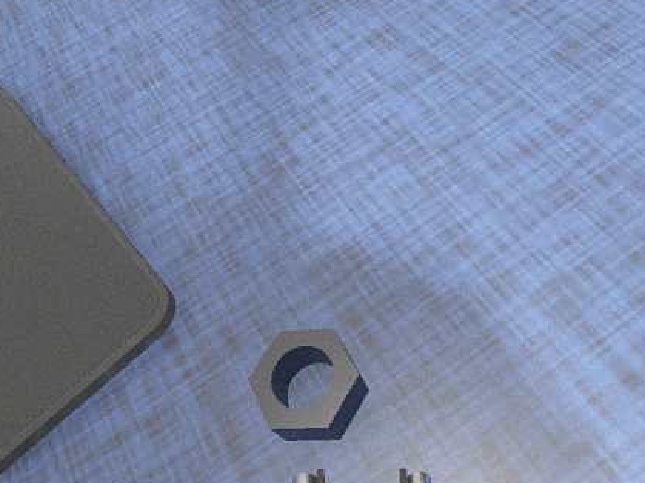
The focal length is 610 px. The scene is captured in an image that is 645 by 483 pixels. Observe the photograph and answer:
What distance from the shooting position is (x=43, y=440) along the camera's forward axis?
18.3cm

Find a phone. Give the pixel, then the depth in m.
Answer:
(2, 282), 0.208 m

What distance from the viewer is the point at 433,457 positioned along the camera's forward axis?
151mm

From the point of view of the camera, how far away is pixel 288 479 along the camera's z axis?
0.158 metres

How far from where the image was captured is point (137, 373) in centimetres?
18.6

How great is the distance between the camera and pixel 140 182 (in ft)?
0.744

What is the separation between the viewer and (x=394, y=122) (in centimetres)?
21.0

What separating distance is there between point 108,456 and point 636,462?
138mm

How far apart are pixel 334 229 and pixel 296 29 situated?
0.100m

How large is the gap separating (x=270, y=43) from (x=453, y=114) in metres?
0.087

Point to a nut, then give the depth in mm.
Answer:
(284,371), 166 mm

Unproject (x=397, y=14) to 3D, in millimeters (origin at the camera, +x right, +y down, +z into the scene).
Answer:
(30, -90, 238)

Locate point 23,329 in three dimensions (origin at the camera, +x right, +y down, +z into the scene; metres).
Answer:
(-0.092, 0.027, 0.195)

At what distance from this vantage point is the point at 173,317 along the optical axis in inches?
7.50

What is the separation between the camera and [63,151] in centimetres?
24.6
